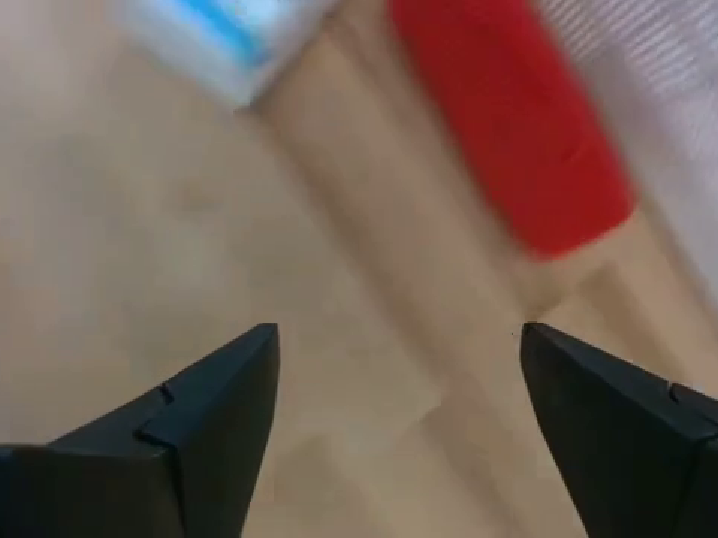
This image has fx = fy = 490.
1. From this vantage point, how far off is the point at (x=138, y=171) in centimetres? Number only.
15.6
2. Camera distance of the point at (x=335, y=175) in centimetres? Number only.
16.9
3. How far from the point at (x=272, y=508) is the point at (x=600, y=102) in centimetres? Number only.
19.5
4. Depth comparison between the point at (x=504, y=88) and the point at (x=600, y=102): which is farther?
point at (x=600, y=102)
